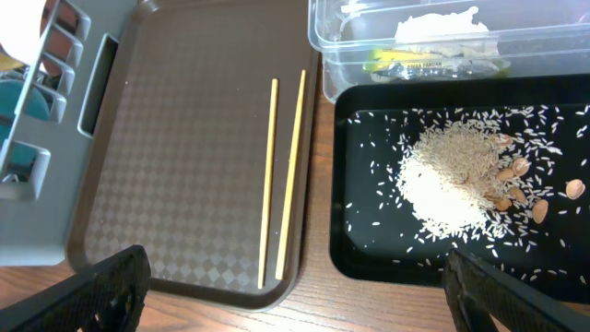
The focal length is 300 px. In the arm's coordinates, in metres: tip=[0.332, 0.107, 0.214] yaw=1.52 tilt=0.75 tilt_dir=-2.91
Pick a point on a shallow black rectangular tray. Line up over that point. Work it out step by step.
Shallow black rectangular tray: at (365, 247)
Where the gripper would land: (347, 261)
Gap right in the image ≈ 0.018 m
Gap up in the image ≈ 0.013 m
Image right, in the arm's axes = (cos(yaw), sin(yaw)) = (cos(1.52), sin(1.52)) = (0.051, 0.999)
Image up, in the arm's axes = (-sin(yaw), cos(yaw)) = (-0.999, 0.051)
Move = gap right × image right + gap up × image up = 0.018 × (0.051, 0.999) + 0.013 × (-0.999, 0.051) = (-0.012, 0.019) m
New position = tip + move = (0.332, 0.107) + (-0.012, 0.019) = (0.320, 0.126) m
Distance to move = √((-0.012)² + 0.019²) = 0.022 m
Lined up before the move (within 0.02 m)? 0.022 ≥ 0.02, so no
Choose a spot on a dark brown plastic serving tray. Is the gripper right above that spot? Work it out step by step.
Dark brown plastic serving tray: at (171, 194)
Where the gripper would land: (347, 261)
Gap right in the image ≈ -0.210 m
Gap up in the image ≈ 0.075 m
Image right, in the arm's axes = (cos(yaw), sin(yaw)) = (cos(1.52), sin(1.52)) = (0.051, 0.999)
Image up, in the arm's axes = (-sin(yaw), cos(yaw)) = (-0.999, 0.051)
Move = gap right × image right + gap up × image up = -0.210 × (0.051, 0.999) + 0.075 × (-0.999, 0.051) = (-0.086, -0.206) m
New position = tip + move = (0.332, 0.107) + (-0.086, -0.206) = (0.246, -0.099) m
Distance to move = √((-0.086)² + (-0.206)²) = 0.223 m
Lined up (within 0.02 m)? 0.223 ≥ 0.02, so no
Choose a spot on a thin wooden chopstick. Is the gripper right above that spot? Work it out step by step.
Thin wooden chopstick: at (286, 222)
Where the gripper would land: (347, 261)
Gap right in the image ≈ -0.062 m
Gap up in the image ≈ 0.039 m
Image right, in the arm's axes = (cos(yaw), sin(yaw)) = (cos(1.52), sin(1.52)) = (0.051, 0.999)
Image up, in the arm's axes = (-sin(yaw), cos(yaw)) = (-0.999, 0.051)
Move = gap right × image right + gap up × image up = -0.062 × (0.051, 0.999) + 0.039 × (-0.999, 0.051) = (-0.042, -0.060) m
New position = tip + move = (0.332, 0.107) + (-0.042, -0.060) = (0.290, 0.047) m
Distance to move = √((-0.042)² + (-0.060)²) = 0.073 m
Lined up (within 0.02 m)? 0.073 ≥ 0.02, so no
